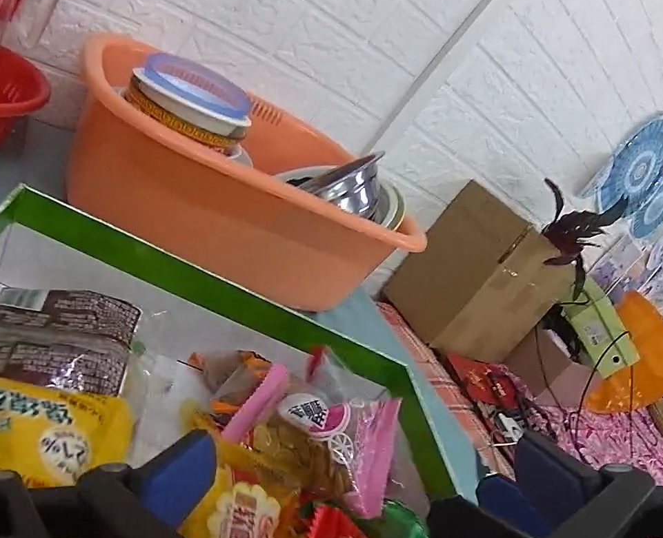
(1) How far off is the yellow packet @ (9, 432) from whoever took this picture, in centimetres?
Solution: About 12.5 cm.
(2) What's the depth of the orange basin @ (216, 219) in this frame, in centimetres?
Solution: Approximately 33.2 cm.
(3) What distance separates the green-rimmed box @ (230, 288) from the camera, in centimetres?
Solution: It's 28.4 cm away.
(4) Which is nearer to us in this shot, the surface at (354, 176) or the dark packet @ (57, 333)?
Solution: I'd say the dark packet @ (57, 333).
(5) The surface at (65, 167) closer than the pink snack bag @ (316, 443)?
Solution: No.
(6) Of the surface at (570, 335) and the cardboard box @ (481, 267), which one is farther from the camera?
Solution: The farther one is the surface at (570, 335).
